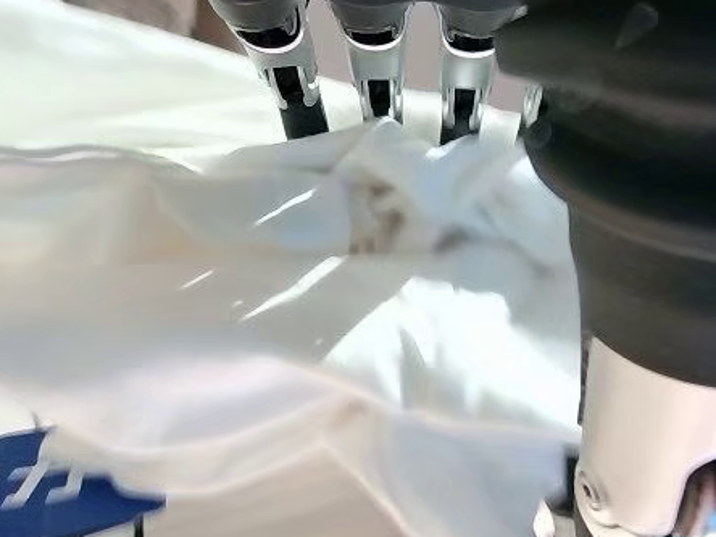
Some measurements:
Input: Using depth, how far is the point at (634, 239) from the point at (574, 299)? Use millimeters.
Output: Around 91mm.
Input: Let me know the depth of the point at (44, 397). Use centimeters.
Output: Around 14.5cm.
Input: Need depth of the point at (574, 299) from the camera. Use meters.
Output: Around 0.135m.
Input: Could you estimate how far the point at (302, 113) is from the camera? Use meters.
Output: Around 0.150m.
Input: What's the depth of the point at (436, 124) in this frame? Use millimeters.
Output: Around 161mm.
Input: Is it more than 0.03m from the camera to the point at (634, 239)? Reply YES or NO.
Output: YES.
